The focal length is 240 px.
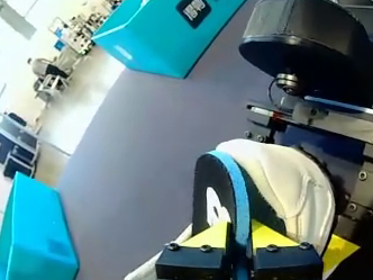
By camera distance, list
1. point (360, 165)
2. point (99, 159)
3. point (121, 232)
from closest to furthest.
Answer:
point (360, 165)
point (121, 232)
point (99, 159)

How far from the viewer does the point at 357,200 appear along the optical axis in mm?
108

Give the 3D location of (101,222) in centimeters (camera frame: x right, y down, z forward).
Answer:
(-15.6, 14.2, 38.7)

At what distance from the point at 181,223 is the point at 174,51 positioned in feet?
0.873

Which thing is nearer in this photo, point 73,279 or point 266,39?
point 266,39

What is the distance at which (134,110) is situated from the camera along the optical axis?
0.478 m

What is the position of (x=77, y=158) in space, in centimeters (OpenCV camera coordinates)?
(-29.6, 4.9, 59.5)

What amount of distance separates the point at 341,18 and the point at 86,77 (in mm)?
5646

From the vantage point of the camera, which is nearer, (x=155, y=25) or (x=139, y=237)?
(x=139, y=237)

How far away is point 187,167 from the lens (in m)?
0.301

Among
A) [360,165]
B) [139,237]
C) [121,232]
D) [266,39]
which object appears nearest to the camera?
[266,39]

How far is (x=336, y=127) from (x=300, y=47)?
0.207 ft

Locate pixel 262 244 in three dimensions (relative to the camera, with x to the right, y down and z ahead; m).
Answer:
(0.028, 0.042, 0.084)

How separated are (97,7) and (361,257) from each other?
7652mm

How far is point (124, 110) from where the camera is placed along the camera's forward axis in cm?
51.3

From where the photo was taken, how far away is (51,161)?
14.162 ft

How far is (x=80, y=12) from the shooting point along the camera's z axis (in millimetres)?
5806

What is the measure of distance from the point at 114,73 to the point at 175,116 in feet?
12.557

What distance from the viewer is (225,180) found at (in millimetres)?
111

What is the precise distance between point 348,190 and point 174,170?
0.215m

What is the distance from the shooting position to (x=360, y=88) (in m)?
0.097

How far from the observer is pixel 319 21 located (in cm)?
7.9
